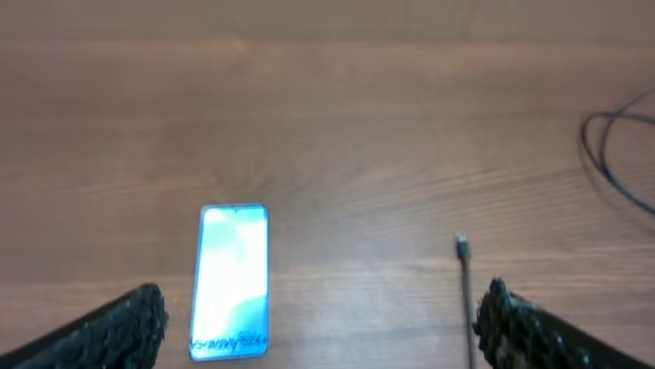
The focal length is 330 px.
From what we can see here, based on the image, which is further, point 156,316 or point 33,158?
point 33,158

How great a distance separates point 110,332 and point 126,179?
0.39m

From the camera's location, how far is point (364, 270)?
0.38 metres

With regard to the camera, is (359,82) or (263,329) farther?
(359,82)

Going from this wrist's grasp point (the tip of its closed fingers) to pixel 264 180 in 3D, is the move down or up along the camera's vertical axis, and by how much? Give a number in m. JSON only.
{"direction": "up", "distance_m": 0.039}

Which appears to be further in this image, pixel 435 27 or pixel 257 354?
pixel 435 27

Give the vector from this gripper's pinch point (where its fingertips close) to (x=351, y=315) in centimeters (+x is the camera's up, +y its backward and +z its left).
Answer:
(-10.4, -25.7, -2.5)

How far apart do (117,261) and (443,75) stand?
20.45 inches

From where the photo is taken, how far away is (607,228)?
0.42 metres

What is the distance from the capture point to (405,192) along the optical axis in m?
0.43

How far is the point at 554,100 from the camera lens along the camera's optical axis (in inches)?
20.63

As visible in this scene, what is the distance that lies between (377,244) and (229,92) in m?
0.30

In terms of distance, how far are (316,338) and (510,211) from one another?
28.8 cm

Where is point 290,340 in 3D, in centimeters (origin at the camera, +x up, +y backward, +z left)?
(-15.8, -33.6, 3.9)

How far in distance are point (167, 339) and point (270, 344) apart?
10.3 cm

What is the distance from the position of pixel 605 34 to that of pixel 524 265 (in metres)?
0.50

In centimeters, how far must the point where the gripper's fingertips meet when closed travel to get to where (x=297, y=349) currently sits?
27.3

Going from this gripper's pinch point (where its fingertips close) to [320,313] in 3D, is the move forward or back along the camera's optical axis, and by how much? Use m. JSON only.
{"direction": "forward", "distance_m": 0.256}

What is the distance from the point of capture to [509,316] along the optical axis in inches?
3.35

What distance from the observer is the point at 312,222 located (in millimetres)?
398

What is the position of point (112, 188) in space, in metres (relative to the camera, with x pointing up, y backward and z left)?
(-0.003, -0.400, 0.262)

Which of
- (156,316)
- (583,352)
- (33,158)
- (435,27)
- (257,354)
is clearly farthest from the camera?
(435,27)

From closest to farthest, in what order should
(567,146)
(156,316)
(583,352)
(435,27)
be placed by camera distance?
(583,352), (156,316), (567,146), (435,27)

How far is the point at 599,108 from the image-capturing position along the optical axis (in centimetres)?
52.4

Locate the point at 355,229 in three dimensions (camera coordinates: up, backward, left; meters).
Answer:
(-0.052, -0.398, -0.032)

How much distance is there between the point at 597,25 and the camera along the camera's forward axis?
1.891 ft

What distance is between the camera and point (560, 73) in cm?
55.6
